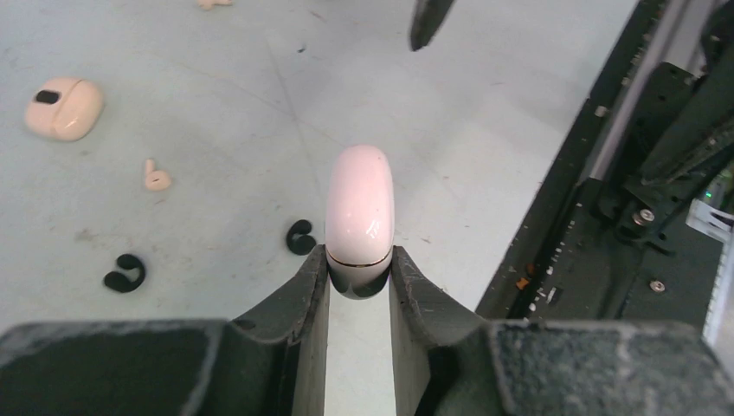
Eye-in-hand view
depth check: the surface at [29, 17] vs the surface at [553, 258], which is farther the surface at [29, 17]
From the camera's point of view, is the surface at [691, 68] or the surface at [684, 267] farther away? the surface at [691, 68]
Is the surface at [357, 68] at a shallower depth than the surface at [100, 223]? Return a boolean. false
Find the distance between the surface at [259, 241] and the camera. ~11.0 in
